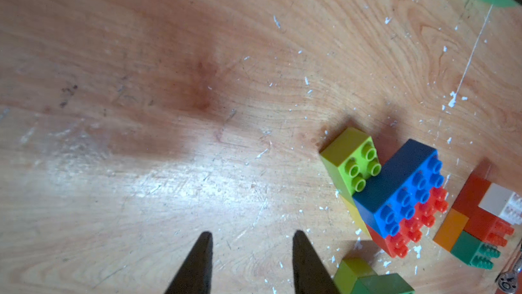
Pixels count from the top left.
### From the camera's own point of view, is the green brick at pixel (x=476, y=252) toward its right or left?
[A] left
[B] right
B

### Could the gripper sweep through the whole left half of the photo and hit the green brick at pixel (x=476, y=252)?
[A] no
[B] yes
A

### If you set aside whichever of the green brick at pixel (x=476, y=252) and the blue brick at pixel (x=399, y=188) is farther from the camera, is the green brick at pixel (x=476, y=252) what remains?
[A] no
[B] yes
A

